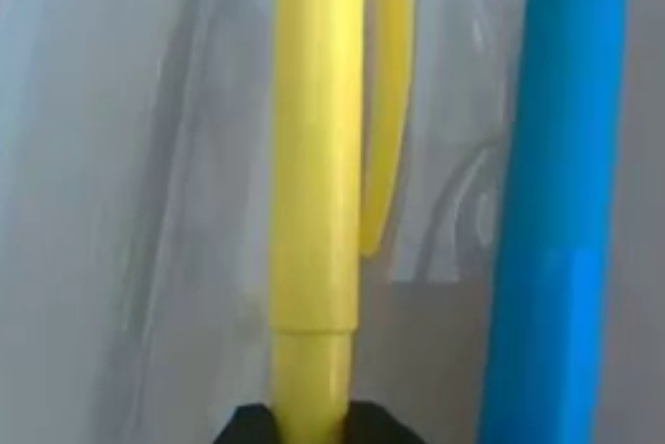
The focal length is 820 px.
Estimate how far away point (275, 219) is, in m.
0.095
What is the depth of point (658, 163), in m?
0.118
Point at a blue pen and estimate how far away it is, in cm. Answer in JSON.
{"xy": [552, 295], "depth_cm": 10.3}
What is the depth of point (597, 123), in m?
0.106
